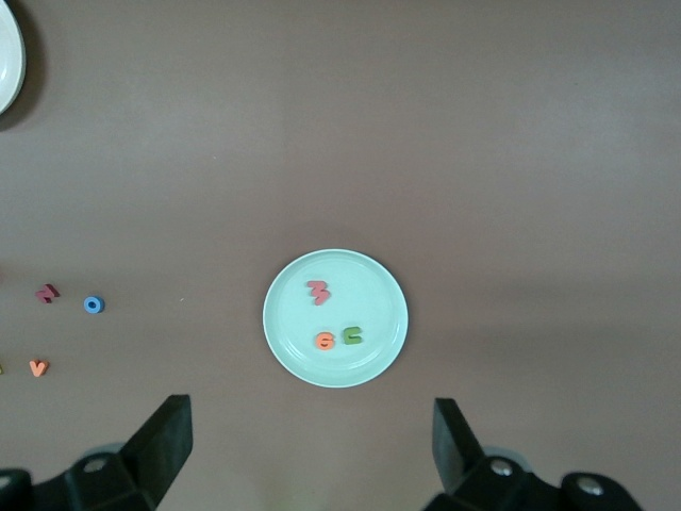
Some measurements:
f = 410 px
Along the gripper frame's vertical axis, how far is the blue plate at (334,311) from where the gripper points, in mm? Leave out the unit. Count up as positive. -65
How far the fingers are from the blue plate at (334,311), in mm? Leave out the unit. 419
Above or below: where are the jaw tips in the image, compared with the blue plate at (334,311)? below
